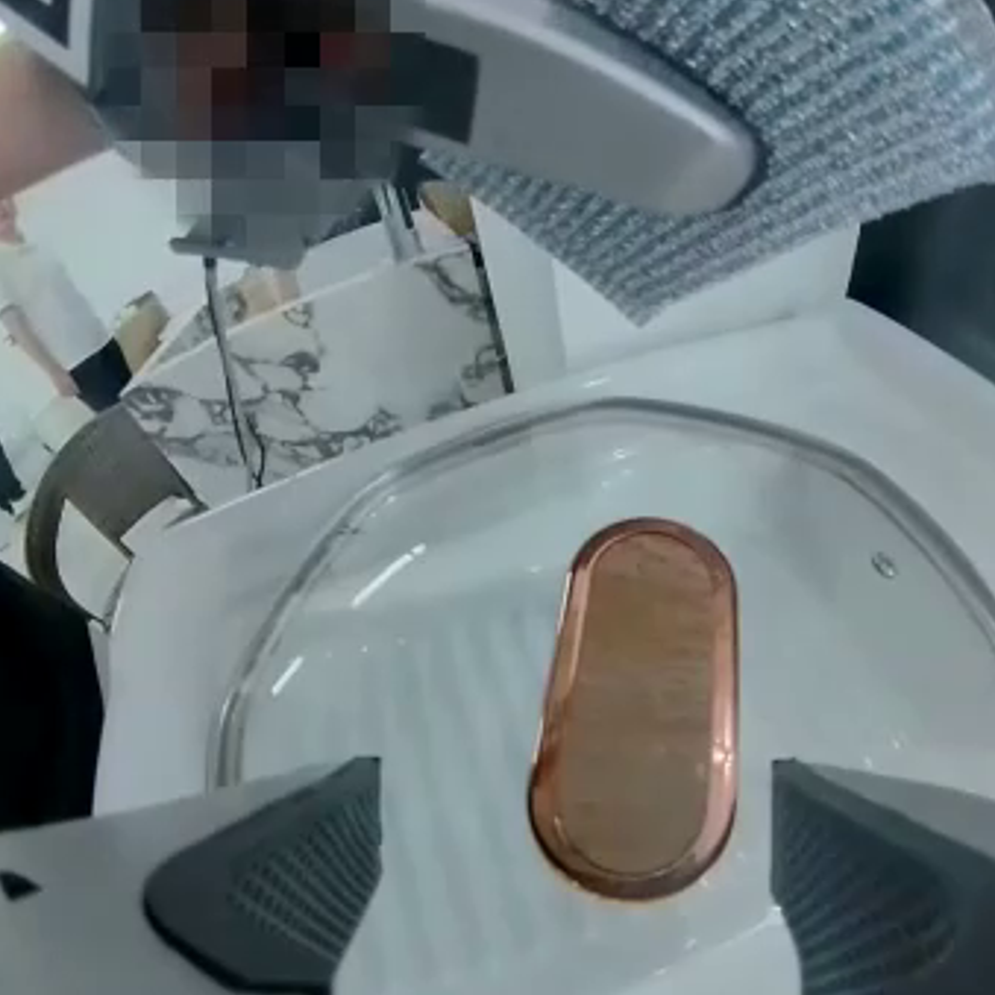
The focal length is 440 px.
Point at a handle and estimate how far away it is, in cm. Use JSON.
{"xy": [635, 702], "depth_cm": 7.8}
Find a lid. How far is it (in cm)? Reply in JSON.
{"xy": [908, 667], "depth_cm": 15.7}
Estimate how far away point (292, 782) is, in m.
0.069
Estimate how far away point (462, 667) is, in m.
0.184
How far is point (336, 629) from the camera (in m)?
0.187
